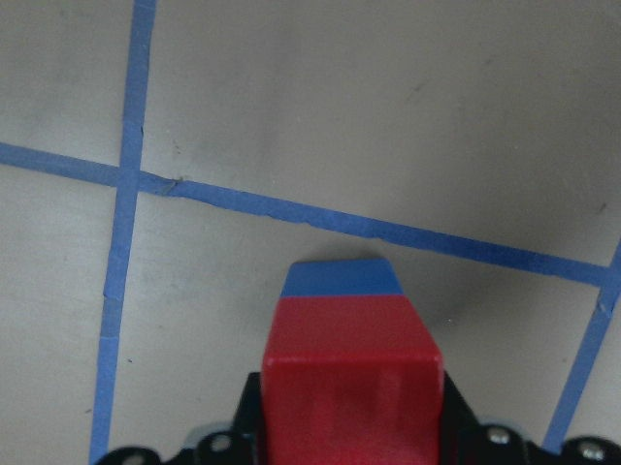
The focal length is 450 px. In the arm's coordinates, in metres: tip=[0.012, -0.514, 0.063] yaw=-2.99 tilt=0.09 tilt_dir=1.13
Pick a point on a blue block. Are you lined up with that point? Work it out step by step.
Blue block: at (341, 278)
Spot straight below the gripper: (346, 397)
Offset right in the image ≈ -0.001 m
Offset up in the image ≈ 0.035 m
Image right, in the arm's axes = (cos(yaw), sin(yaw)) = (cos(-2.99), sin(-2.99)) = (-0.989, -0.151)
Image up, in the arm's axes = (-sin(yaw), cos(yaw)) = (0.151, -0.989)
Move = offset right × image right + offset up × image up = -0.001 × (-0.989, -0.151) + 0.035 × (0.151, -0.989) = (0.006, -0.034) m
Goal = tip + move = (0.012, -0.514) + (0.006, -0.034) = (0.018, -0.548) m
Length of the move = √(0.006² + (-0.034)²) = 0.035 m
Lined up (within 0.02 m)? 0.035 ≥ 0.02, so no
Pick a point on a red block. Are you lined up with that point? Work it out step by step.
Red block: at (355, 373)
Spot straight below the gripper: (346, 397)
Offset right in the image ≈ 0.002 m
Offset up in the image ≈ 0.028 m
Image right, in the arm's axes = (cos(yaw), sin(yaw)) = (cos(-2.99), sin(-2.99)) = (-0.989, -0.151)
Image up, in the arm's axes = (-sin(yaw), cos(yaw)) = (0.151, -0.989)
Move = offset right × image right + offset up × image up = 0.002 × (-0.989, -0.151) + 0.028 × (0.151, -0.989) = (0.002, -0.028) m
Goal = tip + move = (0.012, -0.514) + (0.002, -0.028) = (0.014, -0.542) m
Length of the move = √(0.002² + (-0.028)²) = 0.028 m
Lined up (within 0.02 m)? 0.028 ≥ 0.02, so no
